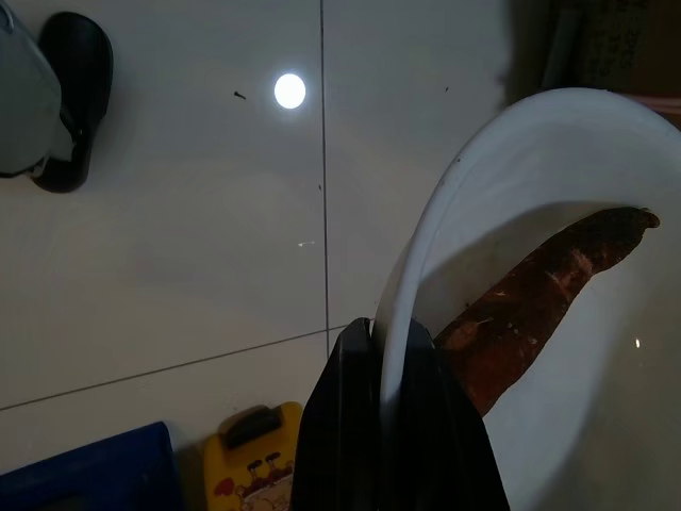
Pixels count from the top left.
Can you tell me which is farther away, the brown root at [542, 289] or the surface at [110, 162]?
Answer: the surface at [110, 162]
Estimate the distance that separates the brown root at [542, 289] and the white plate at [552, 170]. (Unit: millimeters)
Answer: 37 mm
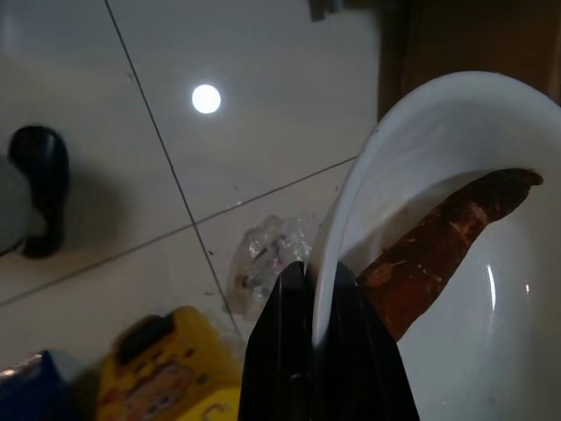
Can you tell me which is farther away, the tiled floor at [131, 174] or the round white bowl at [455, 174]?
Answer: the tiled floor
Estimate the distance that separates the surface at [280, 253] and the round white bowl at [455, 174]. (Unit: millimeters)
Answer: 559 mm
